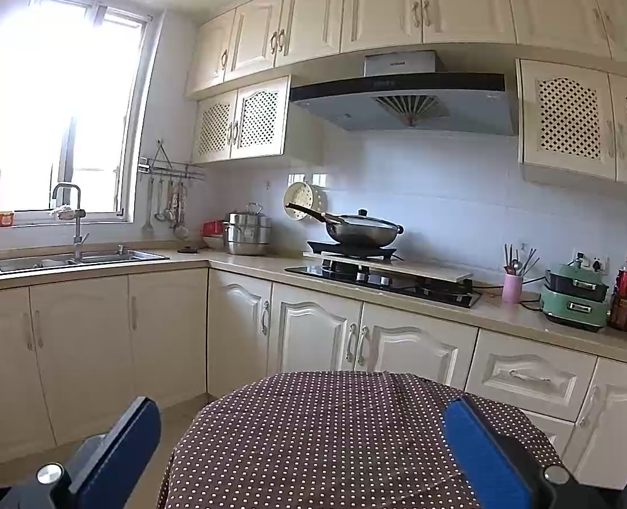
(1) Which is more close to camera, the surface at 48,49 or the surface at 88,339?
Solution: The surface at 88,339.
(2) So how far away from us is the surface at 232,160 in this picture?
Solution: Around 6.5 ft.
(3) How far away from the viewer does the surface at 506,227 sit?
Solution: Around 4.7 ft.
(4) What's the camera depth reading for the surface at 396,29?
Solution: Around 4.1 ft.
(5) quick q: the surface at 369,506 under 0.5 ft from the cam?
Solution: No.
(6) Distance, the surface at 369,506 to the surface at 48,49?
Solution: Around 7.9 ft.
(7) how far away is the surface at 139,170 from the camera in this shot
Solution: Around 6.1 ft.
